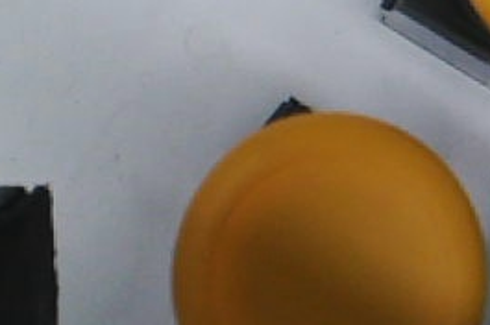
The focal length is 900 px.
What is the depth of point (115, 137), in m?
0.184
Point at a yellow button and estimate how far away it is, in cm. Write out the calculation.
Position in the image: (330, 274)
Edge pixels: (172, 276), (487, 276)
Span in the image = 487 - 172 = 315 px
True span ~ 3.8 cm
Distance = focal length * true span / span in the image = 900 * 3.8 / 315 = 10.9 cm
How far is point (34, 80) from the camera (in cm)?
18.5
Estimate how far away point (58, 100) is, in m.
0.185
